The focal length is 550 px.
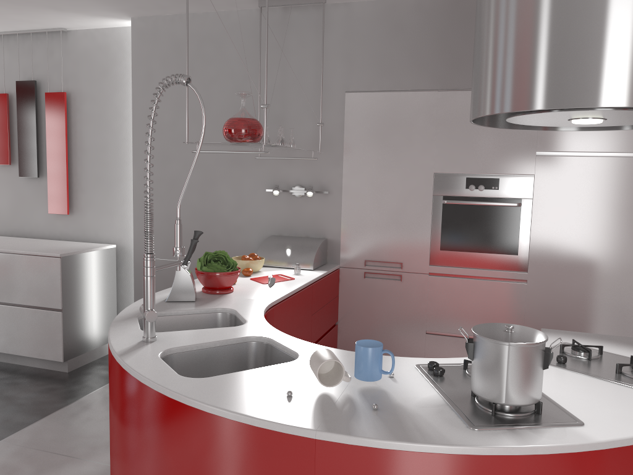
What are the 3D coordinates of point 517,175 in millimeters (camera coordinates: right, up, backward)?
(1225, 376, -3347)

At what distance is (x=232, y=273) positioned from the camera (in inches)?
106

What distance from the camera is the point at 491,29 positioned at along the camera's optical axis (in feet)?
4.77

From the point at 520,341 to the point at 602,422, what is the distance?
30 centimetres

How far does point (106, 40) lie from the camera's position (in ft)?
14.3

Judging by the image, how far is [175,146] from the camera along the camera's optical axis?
159 inches

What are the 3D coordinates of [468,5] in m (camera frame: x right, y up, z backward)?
(0.93, 1.41, -3.33)

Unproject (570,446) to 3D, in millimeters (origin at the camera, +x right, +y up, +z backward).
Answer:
(583, -480, -1259)

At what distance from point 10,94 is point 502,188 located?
13.5 feet

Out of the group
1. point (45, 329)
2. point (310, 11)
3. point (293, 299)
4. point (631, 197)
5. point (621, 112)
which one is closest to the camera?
point (621, 112)

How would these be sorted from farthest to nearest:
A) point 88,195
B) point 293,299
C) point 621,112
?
point 88,195 > point 293,299 > point 621,112

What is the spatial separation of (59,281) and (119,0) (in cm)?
197

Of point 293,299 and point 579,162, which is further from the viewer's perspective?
point 579,162

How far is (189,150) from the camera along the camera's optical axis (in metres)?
4.00

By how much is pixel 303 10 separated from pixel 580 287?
98.1 inches

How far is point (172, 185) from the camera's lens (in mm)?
4074

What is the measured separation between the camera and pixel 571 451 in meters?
1.26

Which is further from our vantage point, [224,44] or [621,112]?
[224,44]

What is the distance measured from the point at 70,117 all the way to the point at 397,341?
126 inches

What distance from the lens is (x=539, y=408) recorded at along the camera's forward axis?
1404 mm

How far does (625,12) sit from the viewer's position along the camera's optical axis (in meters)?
1.23

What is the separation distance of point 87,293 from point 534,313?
3.18 meters

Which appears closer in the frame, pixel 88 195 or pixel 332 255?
pixel 332 255
